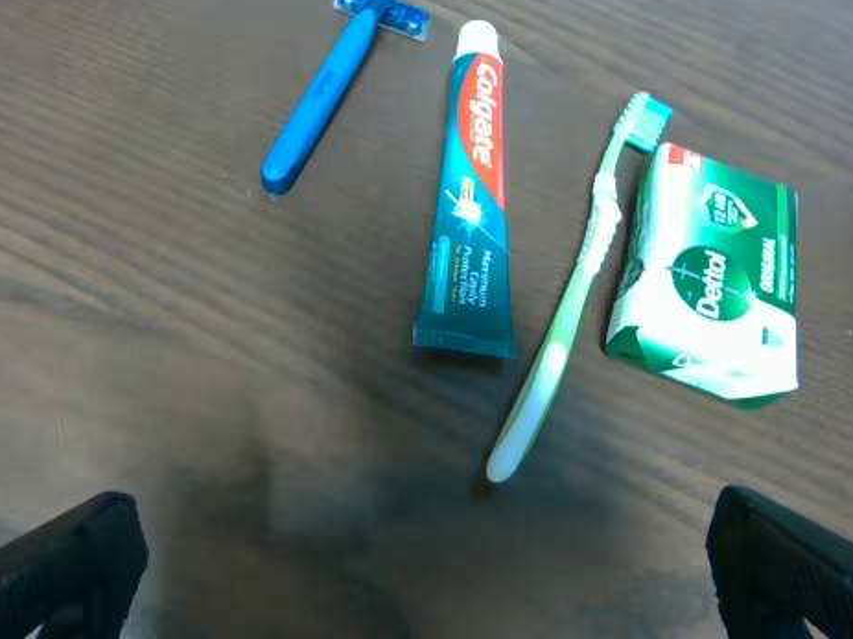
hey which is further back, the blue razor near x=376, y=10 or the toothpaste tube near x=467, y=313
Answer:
blue razor
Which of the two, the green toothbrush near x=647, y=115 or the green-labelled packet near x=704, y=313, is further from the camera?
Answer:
green toothbrush
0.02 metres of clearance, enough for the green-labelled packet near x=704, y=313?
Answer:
No.
